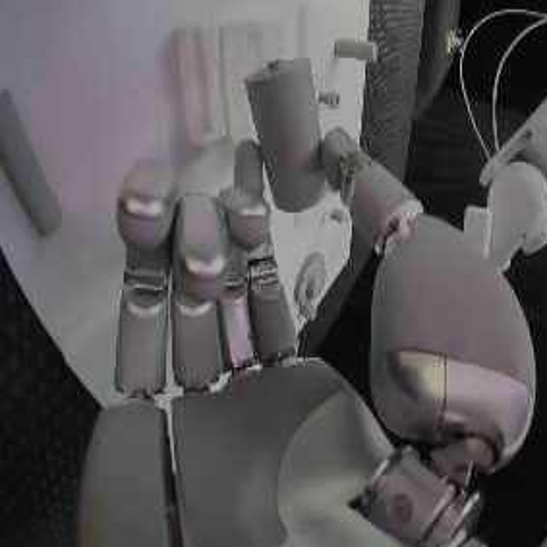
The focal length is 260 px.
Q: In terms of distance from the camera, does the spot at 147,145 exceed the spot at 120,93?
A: Yes.
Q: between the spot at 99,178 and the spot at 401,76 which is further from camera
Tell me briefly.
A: the spot at 401,76
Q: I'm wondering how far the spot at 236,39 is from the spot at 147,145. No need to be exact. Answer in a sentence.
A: It comes to 8 centimetres.
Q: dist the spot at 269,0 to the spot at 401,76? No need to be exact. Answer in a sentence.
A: I get 42 centimetres.
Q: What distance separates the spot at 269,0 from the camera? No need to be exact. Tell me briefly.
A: 14 centimetres, roughly.
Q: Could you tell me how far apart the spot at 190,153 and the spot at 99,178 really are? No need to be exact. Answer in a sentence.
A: The distance is about 6 centimetres.
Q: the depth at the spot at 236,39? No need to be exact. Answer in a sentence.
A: I'd estimate 13 centimetres.
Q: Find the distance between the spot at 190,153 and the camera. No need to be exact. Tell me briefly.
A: 15 centimetres or so.
